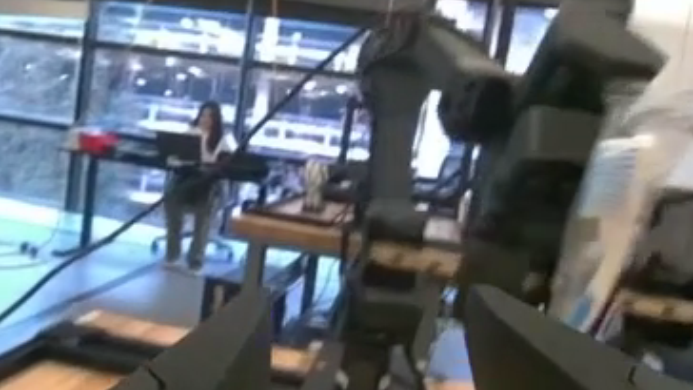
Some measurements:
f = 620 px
- What depth does the camera see pixel 330,84 at?
- 435.6 cm
- What depth does the camera see pixel 181,97 at?
- 469.1 cm
- What depth does the camera see pixel 438,383 at?
- 80.0 cm
